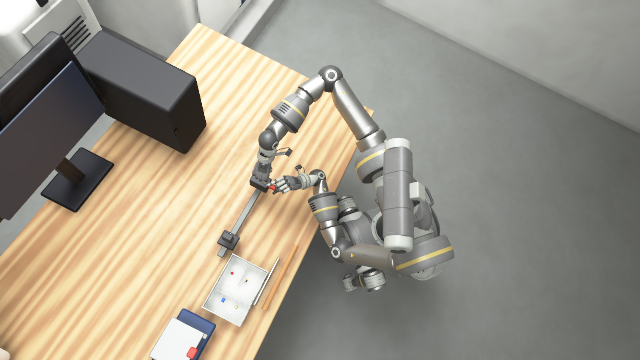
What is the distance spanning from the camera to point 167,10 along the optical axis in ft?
6.374

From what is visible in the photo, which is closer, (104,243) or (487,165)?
(104,243)

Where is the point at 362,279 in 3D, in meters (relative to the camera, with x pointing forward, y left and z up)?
(1.967, -0.226, -0.529)

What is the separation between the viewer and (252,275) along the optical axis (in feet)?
4.814

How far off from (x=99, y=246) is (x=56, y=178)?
32.9 centimetres

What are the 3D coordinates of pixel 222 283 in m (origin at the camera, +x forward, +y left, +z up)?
(1.438, 0.379, -0.402)

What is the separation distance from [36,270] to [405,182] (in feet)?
4.441

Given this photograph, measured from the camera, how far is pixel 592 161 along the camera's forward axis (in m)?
2.924

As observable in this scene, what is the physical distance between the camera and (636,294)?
8.418 ft

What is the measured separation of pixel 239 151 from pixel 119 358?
90.1cm

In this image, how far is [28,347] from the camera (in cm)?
126.5

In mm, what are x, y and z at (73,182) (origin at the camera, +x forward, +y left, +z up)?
(1440, 959, -10)

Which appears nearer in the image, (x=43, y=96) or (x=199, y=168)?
(x=43, y=96)

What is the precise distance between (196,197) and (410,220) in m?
0.916

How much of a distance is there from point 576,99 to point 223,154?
118.95 inches

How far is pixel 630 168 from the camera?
2.964 m

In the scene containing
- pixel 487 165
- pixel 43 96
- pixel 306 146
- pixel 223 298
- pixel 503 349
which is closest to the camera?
pixel 43 96

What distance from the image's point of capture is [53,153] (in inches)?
48.27

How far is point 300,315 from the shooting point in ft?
7.049

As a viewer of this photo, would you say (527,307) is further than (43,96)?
Yes

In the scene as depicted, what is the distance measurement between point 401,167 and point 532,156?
222.4 centimetres

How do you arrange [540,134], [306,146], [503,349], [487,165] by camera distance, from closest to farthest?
[306,146], [503,349], [487,165], [540,134]

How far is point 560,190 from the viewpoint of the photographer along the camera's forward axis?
2.773 metres
